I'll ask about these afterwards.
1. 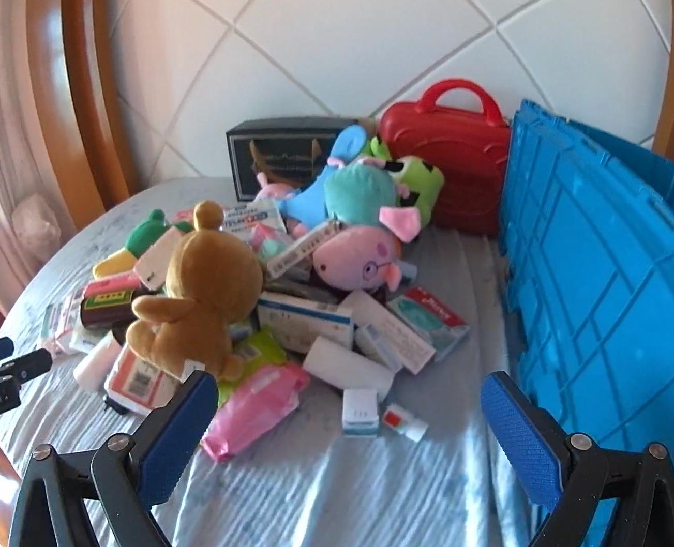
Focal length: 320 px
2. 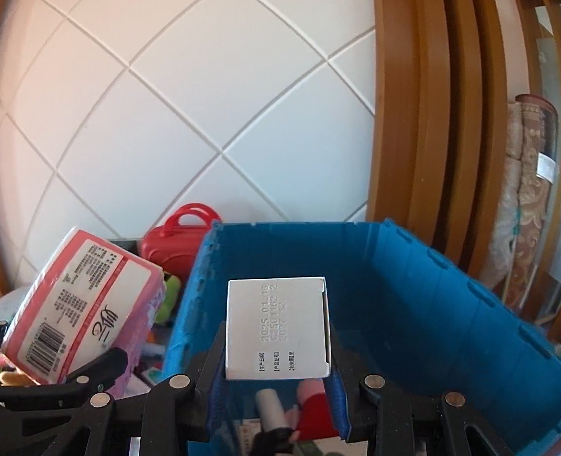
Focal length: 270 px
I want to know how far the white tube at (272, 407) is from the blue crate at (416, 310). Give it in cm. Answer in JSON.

{"value_cm": 30.7}

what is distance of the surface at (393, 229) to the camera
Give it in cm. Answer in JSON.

{"value_cm": 54.1}

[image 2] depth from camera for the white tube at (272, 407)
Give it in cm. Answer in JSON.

{"value_cm": 39.1}

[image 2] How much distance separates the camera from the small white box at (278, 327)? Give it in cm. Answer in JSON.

{"value_cm": 8.4}

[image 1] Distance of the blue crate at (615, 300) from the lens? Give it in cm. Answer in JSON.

{"value_cm": 13.9}

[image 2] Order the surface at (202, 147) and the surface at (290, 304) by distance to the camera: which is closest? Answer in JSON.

{"value": "surface at (290, 304)"}

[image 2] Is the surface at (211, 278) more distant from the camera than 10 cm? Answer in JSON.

{"value": true}

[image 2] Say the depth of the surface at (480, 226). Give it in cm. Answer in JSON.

{"value_cm": 71.3}

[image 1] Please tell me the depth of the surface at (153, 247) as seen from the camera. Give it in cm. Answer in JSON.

{"value_cm": 37.5}

